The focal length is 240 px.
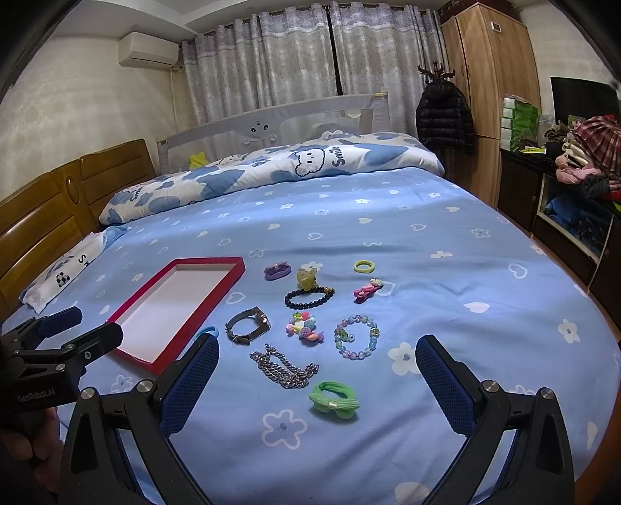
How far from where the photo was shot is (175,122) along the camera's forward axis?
194.3cm

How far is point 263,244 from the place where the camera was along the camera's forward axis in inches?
22.30

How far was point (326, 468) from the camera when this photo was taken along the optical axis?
0.491 ft

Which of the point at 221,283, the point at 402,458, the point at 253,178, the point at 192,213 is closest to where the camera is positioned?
the point at 402,458

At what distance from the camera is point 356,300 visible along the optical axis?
0.348m

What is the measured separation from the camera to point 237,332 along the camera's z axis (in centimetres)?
32.2

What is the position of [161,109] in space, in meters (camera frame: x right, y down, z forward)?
(-1.591, -1.627, 1.687)

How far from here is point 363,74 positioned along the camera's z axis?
1.743 m

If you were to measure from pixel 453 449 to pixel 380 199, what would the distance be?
0.709 metres

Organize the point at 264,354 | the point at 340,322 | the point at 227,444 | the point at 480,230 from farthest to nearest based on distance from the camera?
the point at 480,230, the point at 340,322, the point at 264,354, the point at 227,444

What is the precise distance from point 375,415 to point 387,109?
1810mm

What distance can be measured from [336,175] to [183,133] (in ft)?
4.698

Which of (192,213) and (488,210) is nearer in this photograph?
(488,210)

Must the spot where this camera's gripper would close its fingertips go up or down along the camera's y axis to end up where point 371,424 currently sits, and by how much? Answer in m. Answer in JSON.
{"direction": "down", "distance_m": 0.107}

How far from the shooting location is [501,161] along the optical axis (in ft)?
4.296

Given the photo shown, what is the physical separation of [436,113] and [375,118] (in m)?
0.762

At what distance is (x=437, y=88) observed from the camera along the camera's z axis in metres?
1.442

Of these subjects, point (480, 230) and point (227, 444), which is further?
point (480, 230)

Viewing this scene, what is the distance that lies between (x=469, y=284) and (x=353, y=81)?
92.73 inches

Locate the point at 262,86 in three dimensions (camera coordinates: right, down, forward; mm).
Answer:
(-525, -1787, 1830)

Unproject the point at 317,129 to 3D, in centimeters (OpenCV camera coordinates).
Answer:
(1.6, -99.9, 154.3)

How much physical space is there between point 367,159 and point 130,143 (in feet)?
6.089

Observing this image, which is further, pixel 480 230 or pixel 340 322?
pixel 480 230

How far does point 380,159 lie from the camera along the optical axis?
106.7 cm

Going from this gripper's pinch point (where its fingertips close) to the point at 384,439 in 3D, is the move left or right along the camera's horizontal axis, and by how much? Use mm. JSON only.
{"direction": "right", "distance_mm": 60}

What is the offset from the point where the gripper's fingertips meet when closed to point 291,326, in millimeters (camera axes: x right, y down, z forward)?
(-32, 43, 176)

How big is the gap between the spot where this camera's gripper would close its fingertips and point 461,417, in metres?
0.087
